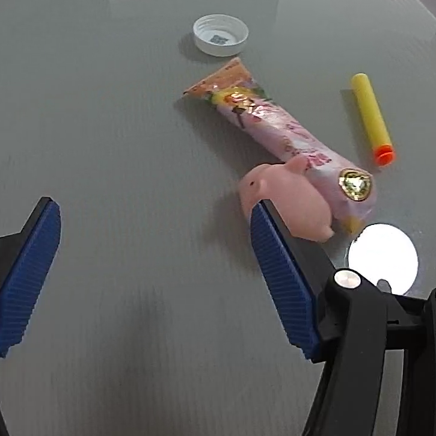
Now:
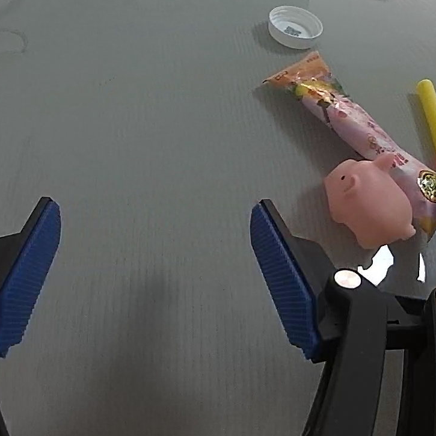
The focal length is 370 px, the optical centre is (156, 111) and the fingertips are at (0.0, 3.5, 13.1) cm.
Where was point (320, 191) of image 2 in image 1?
[235, 197]
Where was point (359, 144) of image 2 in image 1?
[274, 147]
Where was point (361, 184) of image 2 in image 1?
[268, 188]
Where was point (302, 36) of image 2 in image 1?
[228, 43]
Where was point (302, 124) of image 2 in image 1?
[219, 132]
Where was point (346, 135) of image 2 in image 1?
[261, 140]
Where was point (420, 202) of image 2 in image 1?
[342, 202]
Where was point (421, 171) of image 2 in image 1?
[343, 170]
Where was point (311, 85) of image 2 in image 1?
[229, 92]
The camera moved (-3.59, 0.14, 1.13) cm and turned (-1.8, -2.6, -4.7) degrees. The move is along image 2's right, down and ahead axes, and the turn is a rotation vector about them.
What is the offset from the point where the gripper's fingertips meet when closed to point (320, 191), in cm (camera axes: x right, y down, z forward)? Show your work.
Same point in image 1: (235, 197)
Lens distortion: too large to triangulate
Depth by eye: about 17.2 cm
Right of the camera: about 8.3 cm
Down from the camera: about 4.1 cm
Offset = (right, down, depth) - fingertips = (8.3, 4.1, 17.2) - (0.0, 3.5, 13.1) = (8.3, 0.6, 4.1) cm
If I closed now, would that point be between the fingertips? no
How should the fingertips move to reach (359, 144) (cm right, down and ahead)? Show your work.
Same point in image 1: (274, 147)
Lens distortion: too large to triangulate
Depth by eye: about 16.7 cm
Right of the camera: about 10.3 cm
Down from the camera: about 1.7 cm
Offset = (right, down, depth) - fingertips = (10.3, 1.7, 16.7) - (0.0, 3.5, 13.1) = (10.3, -1.8, 3.6) cm
If I closed now, would that point be between the fingertips? no
